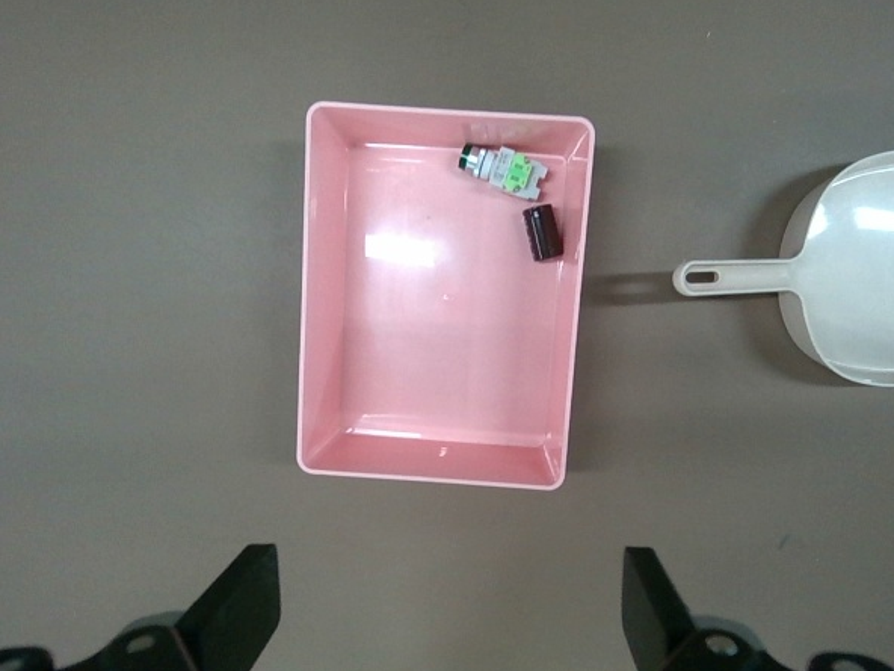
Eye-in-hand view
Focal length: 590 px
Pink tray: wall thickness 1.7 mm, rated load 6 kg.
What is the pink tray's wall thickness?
The pink tray's wall thickness is 1.7 mm.

How much should the claw move across and up or down to aim at the dark maroon cylinder at (542, 235)?
Right 6.3 centimeters, then up 14.8 centimeters.

Give me the depth of the dark maroon cylinder at (542, 235).
~56.9 centimeters.

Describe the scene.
A pink rectangular tray sits on a plain grey surface, holding a small push-button-like part with a green section and a dark cylinder. To the right is a white round container with a long handle, partly out of frame. Two black gripper fingers show at the bottom edge.

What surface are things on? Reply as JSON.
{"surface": "plain grey flat surface"}

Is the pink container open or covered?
Open, with no lid

